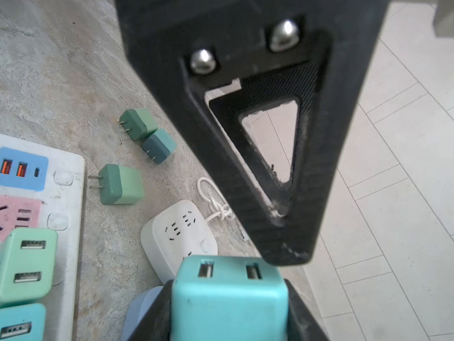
Query: hey, quick one: if someone slid the blue socket block at (19, 169) over to the teal plug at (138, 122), would it be getting closer to the camera or farther from it?
Result: farther
Query: Keeping the blue socket block at (19, 169) where it is, which way must the teal plug be moved to reach it, right or left?
Result: left
Query: Is the teal plug under 2 centimetres across?
Result: no
